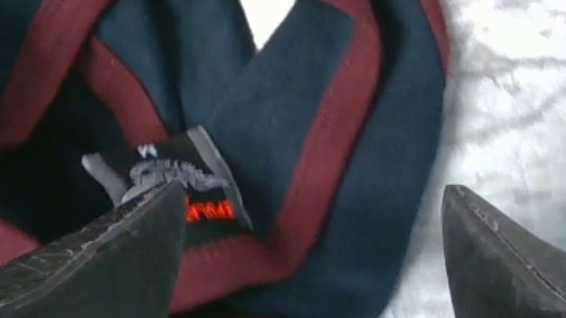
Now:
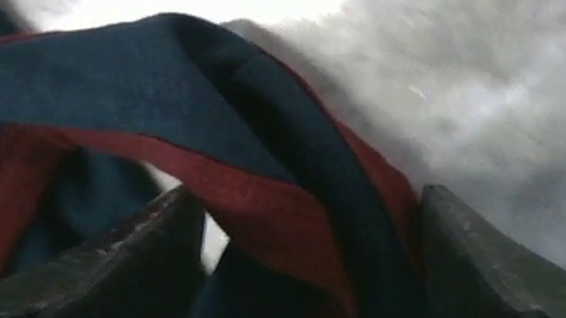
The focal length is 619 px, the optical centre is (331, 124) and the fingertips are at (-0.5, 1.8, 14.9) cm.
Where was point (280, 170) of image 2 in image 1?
out of view
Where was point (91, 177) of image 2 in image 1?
out of view
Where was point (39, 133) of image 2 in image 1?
out of view
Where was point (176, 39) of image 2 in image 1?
out of view
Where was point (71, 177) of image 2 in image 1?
out of view
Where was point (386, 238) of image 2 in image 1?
[419, 24]
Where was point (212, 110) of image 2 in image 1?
out of view
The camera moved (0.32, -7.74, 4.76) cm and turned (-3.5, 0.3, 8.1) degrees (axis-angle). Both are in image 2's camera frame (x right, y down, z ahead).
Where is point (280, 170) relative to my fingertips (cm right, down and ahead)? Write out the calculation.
In image 1: out of view, so can't triangulate
Estimated depth ≈ 13.5 cm
Right of the camera = (x - centre x) · depth / focal length = (280 - 331) · 13.5 / 619 = -1.1 cm
Down from the camera = (y - centre y) · depth / focal length = (170 - 124) · 13.5 / 619 = 1.0 cm
Offset = (right, down, depth) - fingertips = (-1.1, 1.0, 13.5) - (-0.5, 1.8, 14.9) = (-0.6, -0.8, -1.4) cm
Between the fingers? maybe
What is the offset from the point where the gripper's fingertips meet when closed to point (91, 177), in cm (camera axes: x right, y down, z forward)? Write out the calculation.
In image 1: out of view, so can't triangulate
Estimated depth ≈ 15.9 cm
Right of the camera = (x - centre x) · depth / focal length = (91 - 331) · 15.9 / 619 = -6.2 cm
Down from the camera = (y - centre y) · depth / focal length = (177 - 124) · 15.9 / 619 = 1.4 cm
Offset = (right, down, depth) - fingertips = (-6.2, 1.4, 15.9) - (-0.5, 1.8, 14.9) = (-5.7, -0.4, 1.0) cm
Between the fingers? no
